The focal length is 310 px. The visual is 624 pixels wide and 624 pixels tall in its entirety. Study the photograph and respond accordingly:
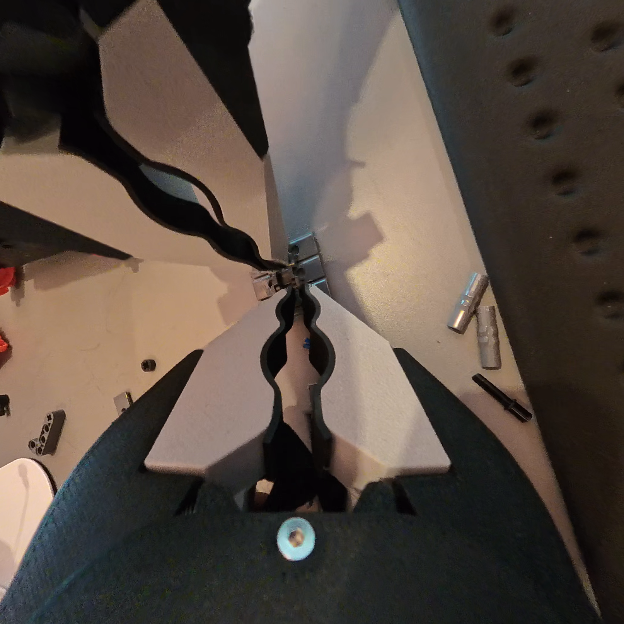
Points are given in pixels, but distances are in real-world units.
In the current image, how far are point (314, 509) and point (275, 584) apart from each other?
0.12 metres

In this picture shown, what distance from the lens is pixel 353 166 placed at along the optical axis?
0.510ft

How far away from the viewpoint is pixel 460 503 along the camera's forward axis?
0.06 m

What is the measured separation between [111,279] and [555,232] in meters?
0.23

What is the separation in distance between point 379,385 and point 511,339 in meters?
0.07

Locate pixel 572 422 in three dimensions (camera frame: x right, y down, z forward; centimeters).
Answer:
(8.8, 3.8, 10.9)

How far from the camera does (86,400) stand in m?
0.20

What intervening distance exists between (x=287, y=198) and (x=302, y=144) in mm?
29

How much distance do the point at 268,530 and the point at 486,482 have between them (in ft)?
0.14

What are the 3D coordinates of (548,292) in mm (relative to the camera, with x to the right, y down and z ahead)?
(81, -7, 112)

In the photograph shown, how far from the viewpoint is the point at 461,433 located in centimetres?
7.1

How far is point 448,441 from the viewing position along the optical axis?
6.9cm

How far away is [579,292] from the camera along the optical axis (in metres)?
0.11

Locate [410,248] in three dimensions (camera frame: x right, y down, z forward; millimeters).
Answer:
(44, -29, 144)

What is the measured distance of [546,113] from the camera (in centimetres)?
11.5

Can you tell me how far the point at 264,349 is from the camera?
3.71 inches

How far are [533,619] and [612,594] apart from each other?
0.11 m

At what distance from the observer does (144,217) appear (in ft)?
0.31
